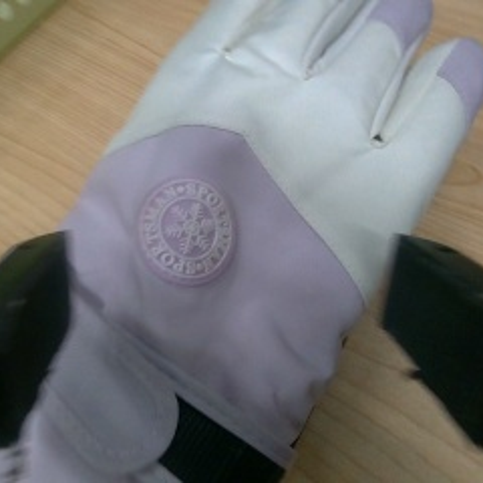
**Does the round embossed badge have a width larger than 50mm?**
no

**I want to know how far the round embossed badge is from the camera.**
119mm

